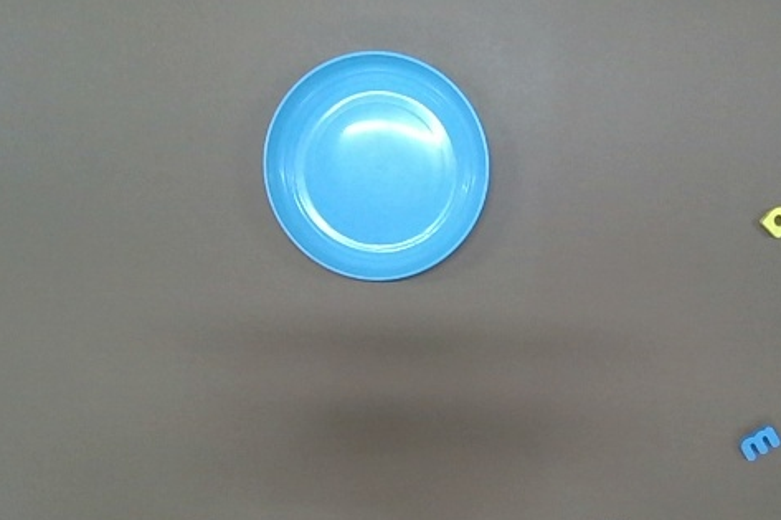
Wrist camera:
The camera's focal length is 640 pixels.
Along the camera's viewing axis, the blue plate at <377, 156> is 57.2 centimeters out.
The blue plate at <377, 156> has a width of 19.5 centimeters.
